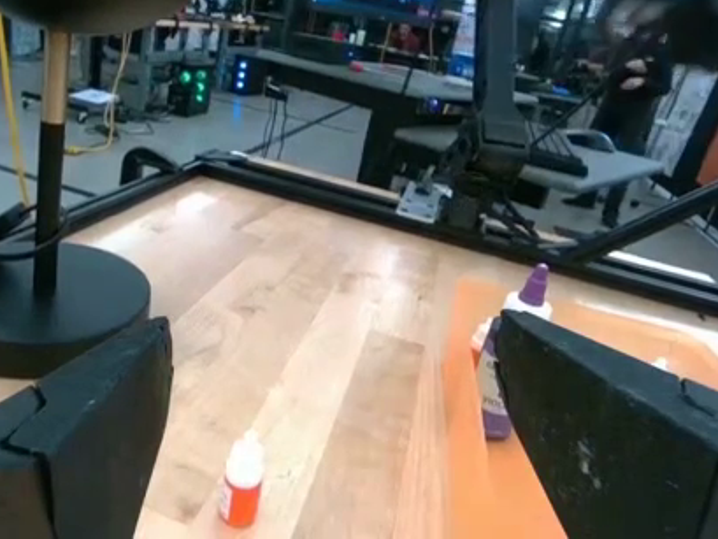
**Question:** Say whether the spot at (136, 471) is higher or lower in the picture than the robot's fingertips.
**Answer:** lower

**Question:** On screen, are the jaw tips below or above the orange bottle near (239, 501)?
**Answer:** above

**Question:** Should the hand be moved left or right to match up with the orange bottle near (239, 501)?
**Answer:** left

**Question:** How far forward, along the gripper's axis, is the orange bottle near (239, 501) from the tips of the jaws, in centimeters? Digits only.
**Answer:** 11.6

